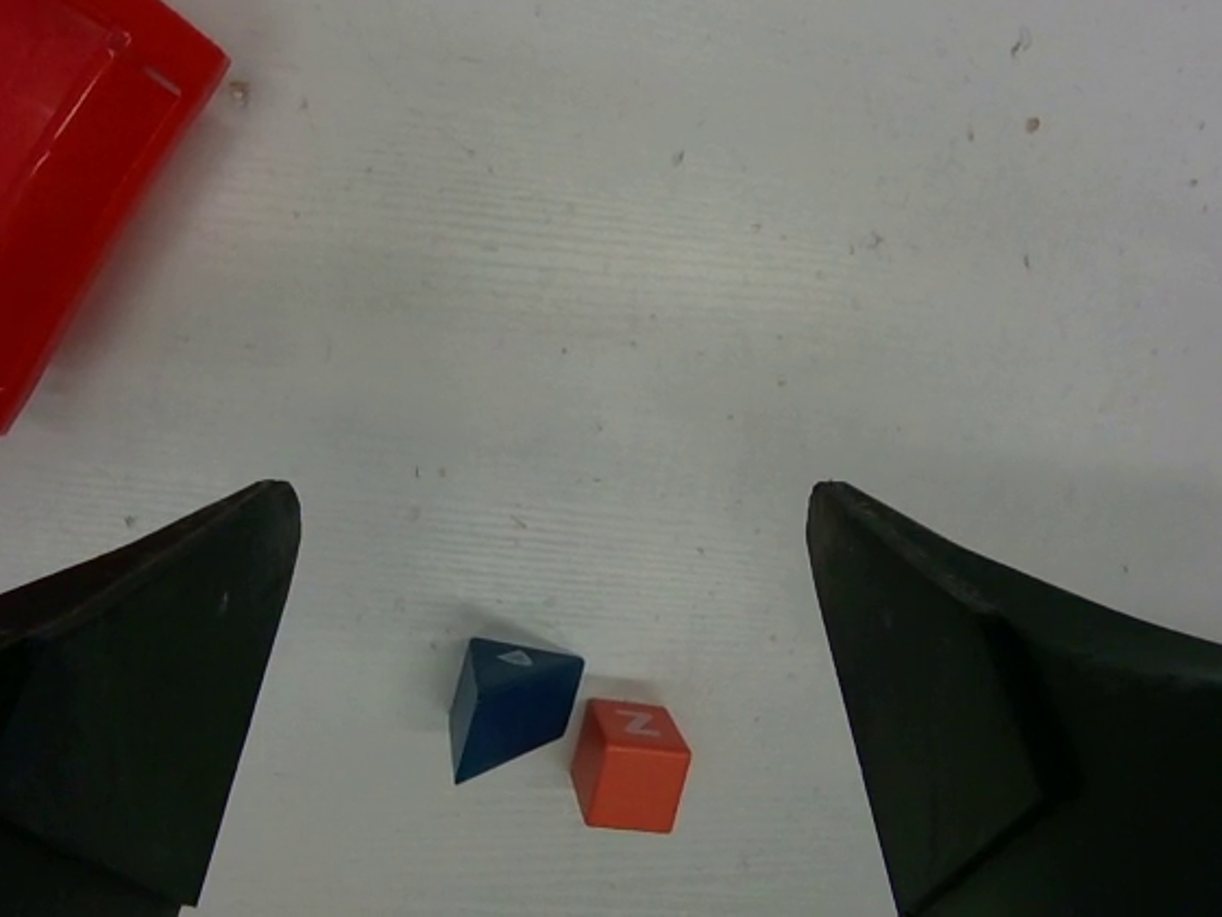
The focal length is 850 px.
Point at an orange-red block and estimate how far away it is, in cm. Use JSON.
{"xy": [632, 754], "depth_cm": 26.6}
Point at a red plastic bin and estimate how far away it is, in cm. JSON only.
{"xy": [42, 83], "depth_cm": 23.1}
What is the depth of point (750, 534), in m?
0.29
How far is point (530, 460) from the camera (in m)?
0.28
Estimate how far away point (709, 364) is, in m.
0.28
